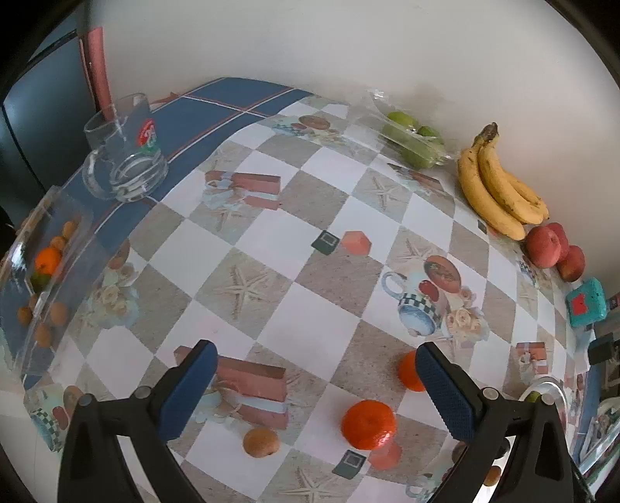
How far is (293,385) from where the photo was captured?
6.71 inches

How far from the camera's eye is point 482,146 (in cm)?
26.4

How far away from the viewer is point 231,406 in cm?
15.5

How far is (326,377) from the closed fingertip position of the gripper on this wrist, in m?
0.069

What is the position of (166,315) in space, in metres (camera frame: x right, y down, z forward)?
(-0.129, 0.038, 0.176)

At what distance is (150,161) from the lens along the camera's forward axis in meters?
0.211

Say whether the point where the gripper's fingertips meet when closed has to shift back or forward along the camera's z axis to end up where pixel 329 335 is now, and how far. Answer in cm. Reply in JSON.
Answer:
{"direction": "forward", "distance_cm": 6.3}

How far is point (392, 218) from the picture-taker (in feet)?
0.847

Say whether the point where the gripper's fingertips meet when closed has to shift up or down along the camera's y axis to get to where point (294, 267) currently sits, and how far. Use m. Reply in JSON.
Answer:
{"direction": "up", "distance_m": 0.039}

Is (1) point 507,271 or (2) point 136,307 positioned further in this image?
(1) point 507,271

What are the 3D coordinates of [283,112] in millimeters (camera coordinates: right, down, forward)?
(-53, -271, 336)

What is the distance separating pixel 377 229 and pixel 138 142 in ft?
0.922

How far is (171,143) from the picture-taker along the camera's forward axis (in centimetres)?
27.4

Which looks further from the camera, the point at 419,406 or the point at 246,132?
the point at 246,132

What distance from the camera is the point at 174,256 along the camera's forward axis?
0.201 meters

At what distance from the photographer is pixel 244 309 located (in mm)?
191

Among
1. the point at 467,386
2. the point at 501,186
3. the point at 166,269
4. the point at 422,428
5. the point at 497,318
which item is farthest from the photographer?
the point at 501,186

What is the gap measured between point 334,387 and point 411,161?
32.3 cm

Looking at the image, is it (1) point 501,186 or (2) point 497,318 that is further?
(1) point 501,186

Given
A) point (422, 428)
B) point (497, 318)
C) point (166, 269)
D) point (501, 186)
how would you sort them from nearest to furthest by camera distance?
point (422, 428) → point (166, 269) → point (497, 318) → point (501, 186)

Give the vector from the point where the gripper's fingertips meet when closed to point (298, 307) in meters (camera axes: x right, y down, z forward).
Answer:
(-0.013, -0.005, 0.069)

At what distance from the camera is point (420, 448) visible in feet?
0.508

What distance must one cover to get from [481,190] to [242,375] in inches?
15.07

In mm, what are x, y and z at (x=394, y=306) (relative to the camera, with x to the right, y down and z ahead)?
(75, 32, 213)

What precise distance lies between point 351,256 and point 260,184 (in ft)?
0.424

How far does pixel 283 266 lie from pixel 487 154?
13.33 inches

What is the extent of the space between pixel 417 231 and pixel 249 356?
0.727 ft
